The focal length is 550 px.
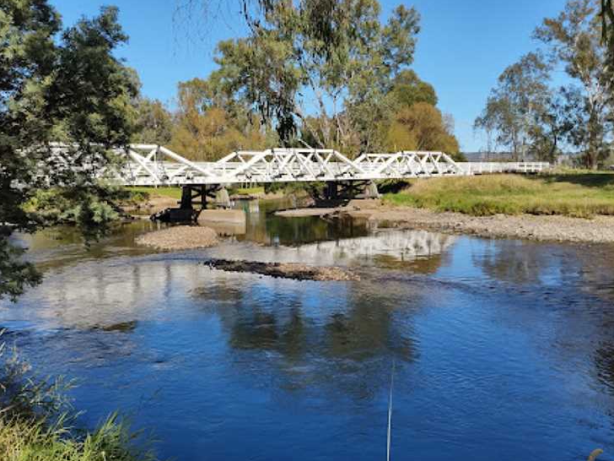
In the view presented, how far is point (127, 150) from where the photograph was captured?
32.8 ft

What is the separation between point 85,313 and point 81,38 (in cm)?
868

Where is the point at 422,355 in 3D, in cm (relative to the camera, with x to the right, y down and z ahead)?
(245, 265, 1155)

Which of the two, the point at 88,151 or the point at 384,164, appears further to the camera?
the point at 384,164

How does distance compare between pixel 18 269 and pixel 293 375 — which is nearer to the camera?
pixel 18 269

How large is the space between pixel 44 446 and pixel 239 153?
37.4 m

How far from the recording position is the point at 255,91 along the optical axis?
9.45 meters

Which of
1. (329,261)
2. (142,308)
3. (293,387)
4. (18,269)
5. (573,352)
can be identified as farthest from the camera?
(329,261)

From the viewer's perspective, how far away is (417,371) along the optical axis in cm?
1062

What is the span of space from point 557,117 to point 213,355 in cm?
6010

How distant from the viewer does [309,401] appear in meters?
9.15

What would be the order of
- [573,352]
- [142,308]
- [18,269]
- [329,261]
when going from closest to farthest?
[18,269] < [573,352] < [142,308] < [329,261]

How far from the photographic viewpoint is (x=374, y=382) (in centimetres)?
1005

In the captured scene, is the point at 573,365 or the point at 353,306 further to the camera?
the point at 353,306

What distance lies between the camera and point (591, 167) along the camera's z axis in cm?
6192

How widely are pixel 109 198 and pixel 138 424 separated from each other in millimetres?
4082

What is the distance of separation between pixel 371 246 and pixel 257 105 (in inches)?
809

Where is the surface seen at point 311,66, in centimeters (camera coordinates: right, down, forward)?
(8, -300, 1008)

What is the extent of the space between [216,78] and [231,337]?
158ft

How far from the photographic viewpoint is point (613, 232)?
1159 inches

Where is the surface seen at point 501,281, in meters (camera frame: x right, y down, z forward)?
(6.79, 1.79, 19.26)

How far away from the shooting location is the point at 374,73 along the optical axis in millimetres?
60509

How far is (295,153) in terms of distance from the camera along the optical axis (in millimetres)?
42517
